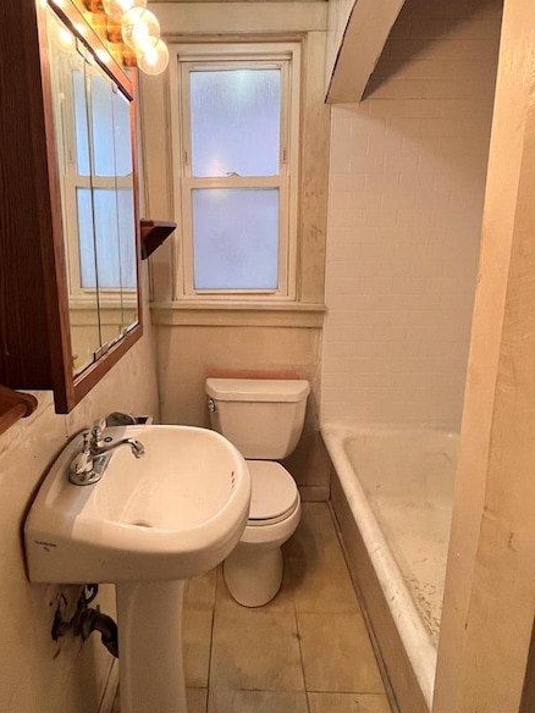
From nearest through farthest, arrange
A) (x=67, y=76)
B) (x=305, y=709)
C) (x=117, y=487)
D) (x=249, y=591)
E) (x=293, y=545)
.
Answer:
(x=67, y=76)
(x=117, y=487)
(x=305, y=709)
(x=249, y=591)
(x=293, y=545)

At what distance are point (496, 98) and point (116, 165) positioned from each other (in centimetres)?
91

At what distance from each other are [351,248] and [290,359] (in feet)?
1.92

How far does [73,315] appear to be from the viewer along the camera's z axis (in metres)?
0.80

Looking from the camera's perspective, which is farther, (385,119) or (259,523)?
(385,119)

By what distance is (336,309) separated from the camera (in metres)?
2.08

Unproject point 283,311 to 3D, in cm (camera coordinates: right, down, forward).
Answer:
(7, -21, 207)

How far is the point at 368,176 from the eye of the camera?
1.95m

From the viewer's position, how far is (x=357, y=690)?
1.51 m

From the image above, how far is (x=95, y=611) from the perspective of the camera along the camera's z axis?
1.12 m

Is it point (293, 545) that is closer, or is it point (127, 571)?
point (127, 571)

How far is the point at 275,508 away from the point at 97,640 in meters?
0.70

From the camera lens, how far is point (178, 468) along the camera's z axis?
1.22 meters

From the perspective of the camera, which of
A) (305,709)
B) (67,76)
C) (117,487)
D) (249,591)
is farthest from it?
(249,591)

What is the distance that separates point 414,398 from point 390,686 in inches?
46.0

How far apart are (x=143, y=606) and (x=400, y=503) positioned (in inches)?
50.3

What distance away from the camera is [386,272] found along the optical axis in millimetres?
2062

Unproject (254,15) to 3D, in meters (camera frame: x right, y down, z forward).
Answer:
(-0.06, -1.41, 1.76)

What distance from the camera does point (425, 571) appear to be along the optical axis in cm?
167

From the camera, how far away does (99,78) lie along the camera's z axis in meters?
0.94

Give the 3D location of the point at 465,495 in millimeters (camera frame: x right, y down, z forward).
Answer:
(267, 187, 641)

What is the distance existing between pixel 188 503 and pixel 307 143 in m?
1.56

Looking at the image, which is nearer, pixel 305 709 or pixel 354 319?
pixel 305 709
